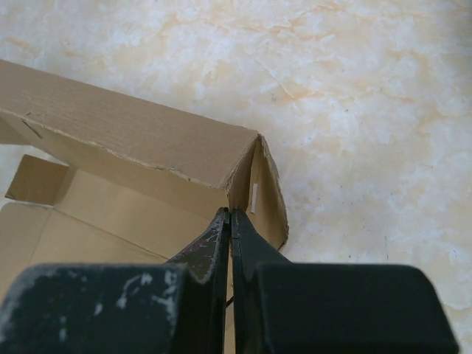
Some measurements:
Input: Work out how far the cardboard at pixel column 119, row 203 is from the camera's viewpoint.
Output: 35.9 centimetres
Input: Is the cardboard at pixel column 119, row 203 to your left, gripper-wise?
Output: Yep
